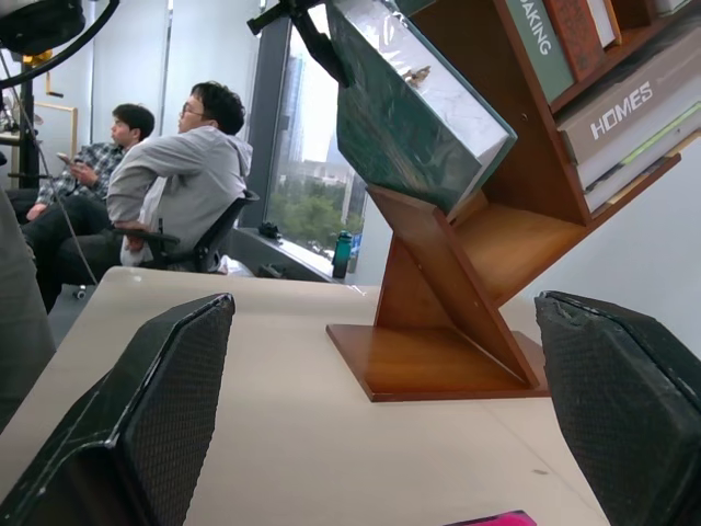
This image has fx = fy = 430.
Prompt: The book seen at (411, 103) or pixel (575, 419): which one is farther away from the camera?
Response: The book seen at (411, 103)

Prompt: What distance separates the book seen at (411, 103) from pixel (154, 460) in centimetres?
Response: 29.8 cm

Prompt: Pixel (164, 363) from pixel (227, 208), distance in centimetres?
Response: 138.7 cm

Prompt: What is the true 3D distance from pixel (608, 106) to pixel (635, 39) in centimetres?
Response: 5.4 cm

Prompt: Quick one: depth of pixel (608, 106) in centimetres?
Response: 37.0 cm

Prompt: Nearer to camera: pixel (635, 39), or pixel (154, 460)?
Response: Pixel (154, 460)

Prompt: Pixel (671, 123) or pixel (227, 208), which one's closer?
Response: Pixel (671, 123)

